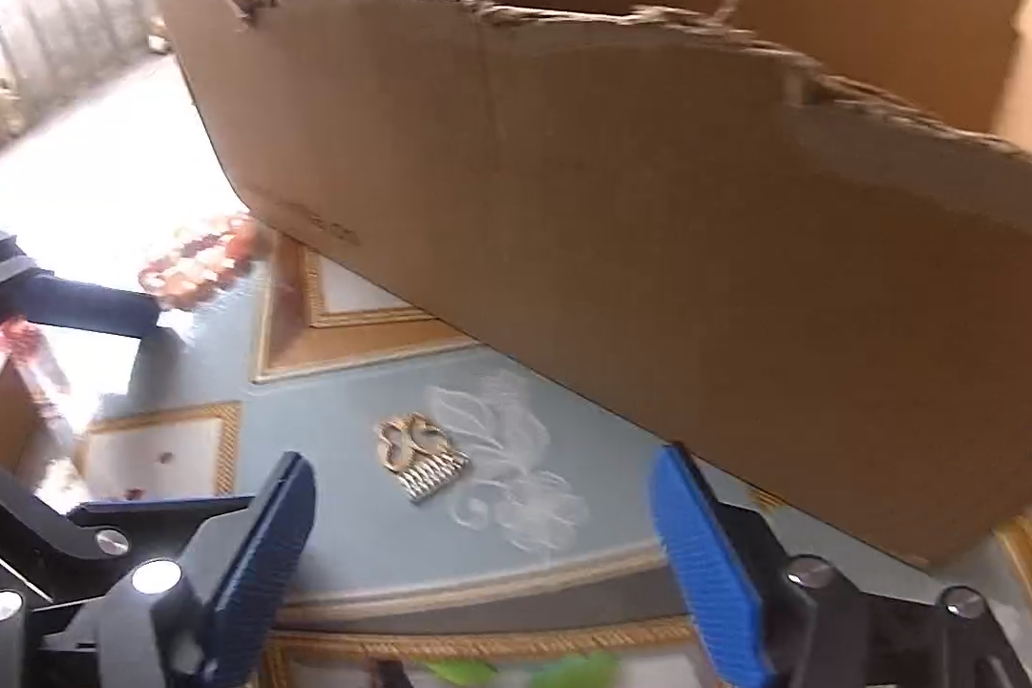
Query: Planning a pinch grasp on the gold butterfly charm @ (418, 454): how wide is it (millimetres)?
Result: Something like 18 millimetres.
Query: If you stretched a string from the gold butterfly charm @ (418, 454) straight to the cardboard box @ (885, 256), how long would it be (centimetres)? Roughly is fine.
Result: It comes to 12 centimetres.
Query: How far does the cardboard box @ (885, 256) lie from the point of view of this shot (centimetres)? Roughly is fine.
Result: Roughly 7 centimetres.
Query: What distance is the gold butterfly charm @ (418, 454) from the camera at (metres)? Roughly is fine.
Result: Estimated at 0.16 metres.
